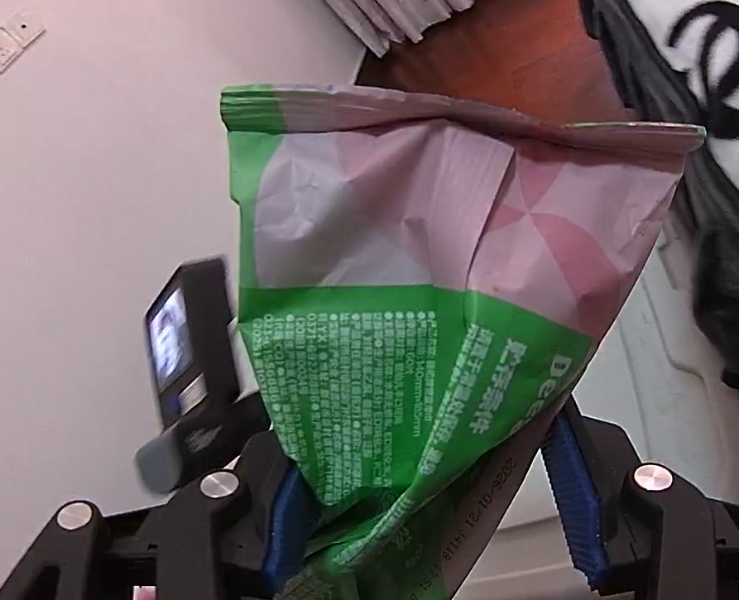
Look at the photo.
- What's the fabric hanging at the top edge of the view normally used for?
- It looks like a curtain, which is normally used to cover a window and block light.
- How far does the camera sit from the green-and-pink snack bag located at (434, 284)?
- 8.2 centimetres
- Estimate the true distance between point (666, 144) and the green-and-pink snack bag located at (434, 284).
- 5.0 centimetres
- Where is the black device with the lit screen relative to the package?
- It's to the left of the package, partly behind the gripper.
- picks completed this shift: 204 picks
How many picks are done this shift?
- 204 picks are done this shift.
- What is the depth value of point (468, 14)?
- 174.9 centimetres
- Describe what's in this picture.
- A gripper with blue-padded jaws is at a crumpled green and pink package with white printed text, with a pale wall, a reddish-brown floor and black-and-white fabric behind it.
